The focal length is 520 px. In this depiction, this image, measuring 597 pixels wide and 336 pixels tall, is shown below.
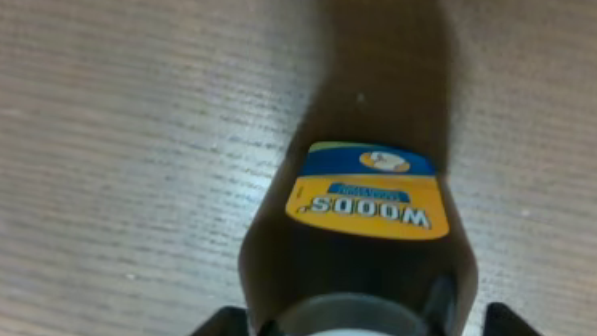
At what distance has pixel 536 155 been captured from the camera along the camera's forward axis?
0.522 feet

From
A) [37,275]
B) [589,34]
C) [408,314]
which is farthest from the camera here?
[37,275]

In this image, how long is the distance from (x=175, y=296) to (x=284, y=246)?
0.353 feet

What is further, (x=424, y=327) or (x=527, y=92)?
(x=527, y=92)

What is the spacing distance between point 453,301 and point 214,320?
0.136 feet

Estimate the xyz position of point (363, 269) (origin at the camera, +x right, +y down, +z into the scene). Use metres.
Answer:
(0.011, 0.017, 0.086)

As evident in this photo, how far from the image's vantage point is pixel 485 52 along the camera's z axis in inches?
5.96

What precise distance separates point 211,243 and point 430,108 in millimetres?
87

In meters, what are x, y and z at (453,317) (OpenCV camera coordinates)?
(0.027, 0.026, 0.091)

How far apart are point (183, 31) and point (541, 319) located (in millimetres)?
154

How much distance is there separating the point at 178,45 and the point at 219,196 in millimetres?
50

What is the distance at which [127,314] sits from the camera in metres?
0.197

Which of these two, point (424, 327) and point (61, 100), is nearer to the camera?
point (424, 327)

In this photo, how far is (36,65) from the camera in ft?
0.562

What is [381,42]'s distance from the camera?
155 mm

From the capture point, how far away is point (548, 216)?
165 mm

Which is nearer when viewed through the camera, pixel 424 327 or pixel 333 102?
pixel 424 327

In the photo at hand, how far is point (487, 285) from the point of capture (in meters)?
0.175

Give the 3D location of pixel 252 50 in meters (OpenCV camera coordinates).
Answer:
(-0.014, -0.036, 0.161)

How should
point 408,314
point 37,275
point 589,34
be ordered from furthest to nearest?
point 37,275 → point 589,34 → point 408,314

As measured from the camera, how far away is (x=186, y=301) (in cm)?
19.2

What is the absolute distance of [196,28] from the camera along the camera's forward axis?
162mm
